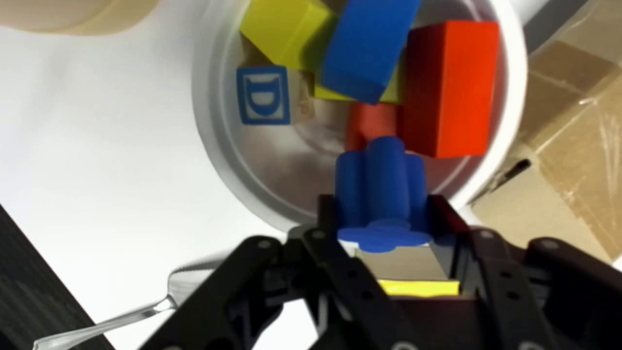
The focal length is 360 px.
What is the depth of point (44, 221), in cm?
25.5
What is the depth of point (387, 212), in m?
0.14
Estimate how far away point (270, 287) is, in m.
0.12
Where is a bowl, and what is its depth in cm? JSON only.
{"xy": [221, 162], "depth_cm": 17.7}
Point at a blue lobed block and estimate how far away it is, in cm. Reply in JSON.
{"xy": [386, 187], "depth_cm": 14.9}
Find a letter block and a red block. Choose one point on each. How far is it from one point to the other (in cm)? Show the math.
Letter block: pixel (263, 95), depth ≈ 16.9 cm
Red block: pixel (466, 90), depth ≈ 16.1 cm
Difference across the image ≈ 9.3 cm
Depth difference = 16.9 − 16.1 = 0.8 cm
Total distance = √(difference across the image² + depth difference²) = √(9.3² + 0.8²) = 9.3 cm
